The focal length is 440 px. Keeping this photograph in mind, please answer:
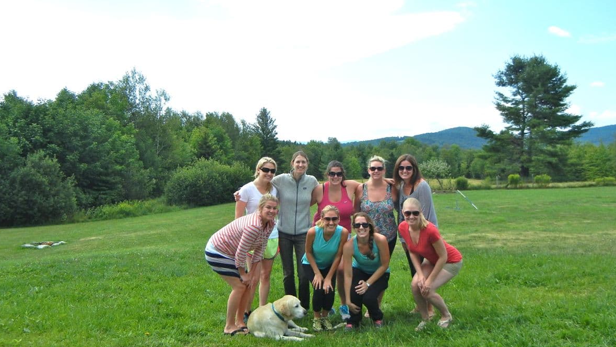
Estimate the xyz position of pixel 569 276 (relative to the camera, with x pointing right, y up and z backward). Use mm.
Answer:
(4041, -1584, -6794)

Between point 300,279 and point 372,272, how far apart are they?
93 centimetres

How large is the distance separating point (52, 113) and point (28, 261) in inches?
1339

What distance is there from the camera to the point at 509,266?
7.76 m

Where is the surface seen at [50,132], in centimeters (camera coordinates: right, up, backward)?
(-2235, 356, -3834)

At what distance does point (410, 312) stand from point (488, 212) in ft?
56.1

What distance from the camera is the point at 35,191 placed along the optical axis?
30.0 m

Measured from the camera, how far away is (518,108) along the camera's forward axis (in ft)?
160

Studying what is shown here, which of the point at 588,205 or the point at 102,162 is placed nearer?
the point at 588,205

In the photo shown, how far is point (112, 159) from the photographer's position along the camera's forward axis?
1634 inches

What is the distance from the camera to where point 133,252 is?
1212 centimetres

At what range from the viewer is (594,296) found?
5.58m

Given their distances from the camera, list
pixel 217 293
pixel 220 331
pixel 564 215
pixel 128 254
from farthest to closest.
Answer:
pixel 564 215, pixel 128 254, pixel 217 293, pixel 220 331

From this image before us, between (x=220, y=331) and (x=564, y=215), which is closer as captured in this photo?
(x=220, y=331)

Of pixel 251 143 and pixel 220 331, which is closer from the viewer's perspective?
pixel 220 331

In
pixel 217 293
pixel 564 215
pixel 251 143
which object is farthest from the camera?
pixel 251 143

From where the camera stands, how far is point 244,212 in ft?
18.4

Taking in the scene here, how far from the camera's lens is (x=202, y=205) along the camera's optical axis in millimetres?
40025

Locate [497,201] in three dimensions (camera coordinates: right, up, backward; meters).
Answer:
(11.88, -1.79, -27.61)

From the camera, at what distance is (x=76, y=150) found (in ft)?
129

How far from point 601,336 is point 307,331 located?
9.87 ft

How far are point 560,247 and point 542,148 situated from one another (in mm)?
41832

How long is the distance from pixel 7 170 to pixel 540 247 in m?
33.5
